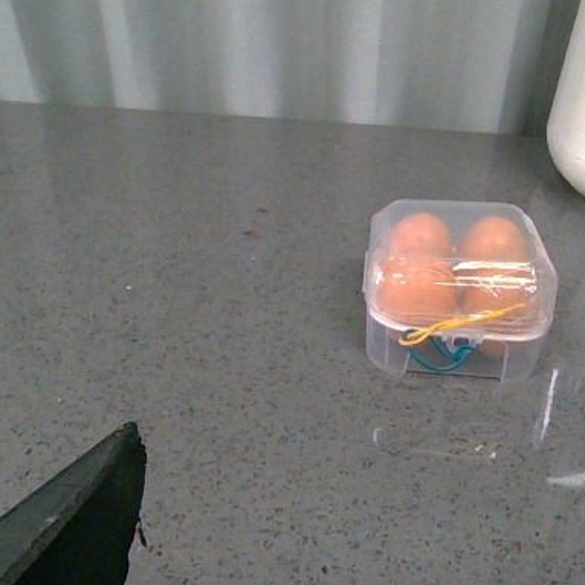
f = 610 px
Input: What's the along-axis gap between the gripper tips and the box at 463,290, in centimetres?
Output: Around 19.5 cm forward.
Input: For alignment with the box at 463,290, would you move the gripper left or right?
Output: Right.
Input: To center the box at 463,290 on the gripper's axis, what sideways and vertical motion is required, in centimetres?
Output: Move the gripper 5.5 cm right and 7.2 cm down.
